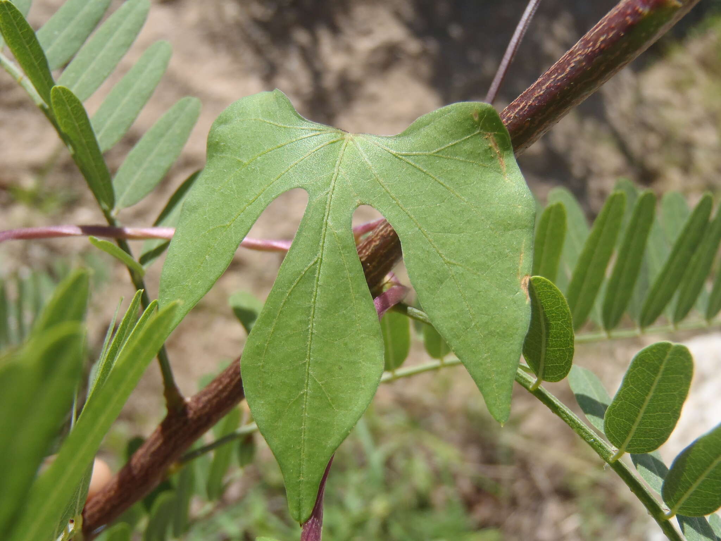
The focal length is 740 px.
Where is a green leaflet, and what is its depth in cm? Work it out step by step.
Pixel: (327, 275)
Edge pixels: (244, 356), (506, 140)
Size in pixels = √((506 − 244)² + (356 − 140)²) = 340 px
Real size ≈ 4.8 cm
Depth = focal length × real size / size in pixels = 740 × 4.8 / 340 = 10.4 cm
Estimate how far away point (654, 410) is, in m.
0.111
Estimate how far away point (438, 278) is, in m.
0.103
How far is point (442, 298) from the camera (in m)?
0.102
